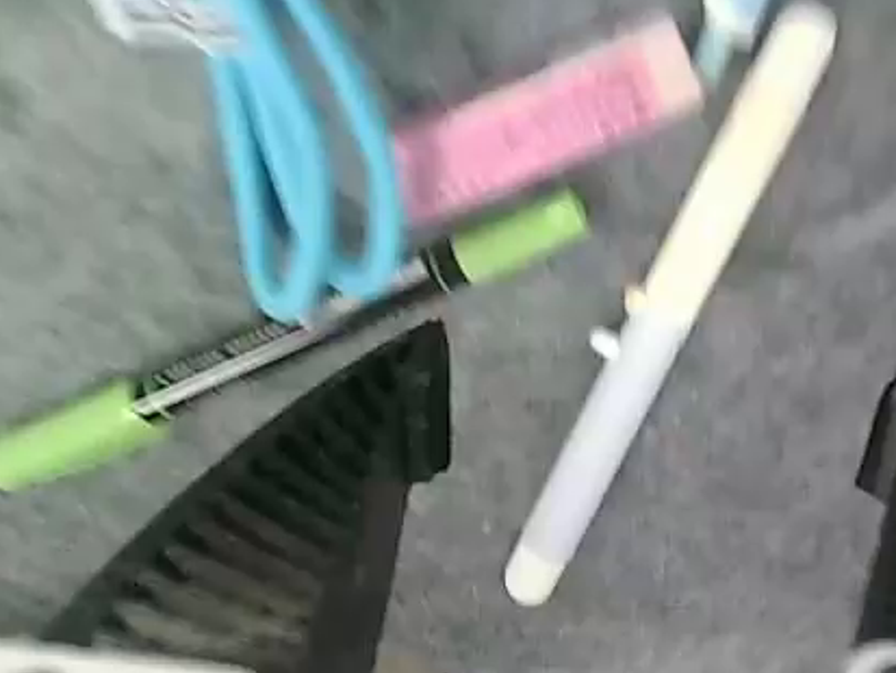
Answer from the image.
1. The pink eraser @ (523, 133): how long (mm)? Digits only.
56
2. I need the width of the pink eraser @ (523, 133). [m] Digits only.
0.018
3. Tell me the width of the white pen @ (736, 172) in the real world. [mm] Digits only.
12
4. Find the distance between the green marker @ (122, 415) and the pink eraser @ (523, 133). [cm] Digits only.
10.5
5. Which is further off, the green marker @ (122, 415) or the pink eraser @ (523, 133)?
green marker
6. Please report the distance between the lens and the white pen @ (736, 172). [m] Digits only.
0.185
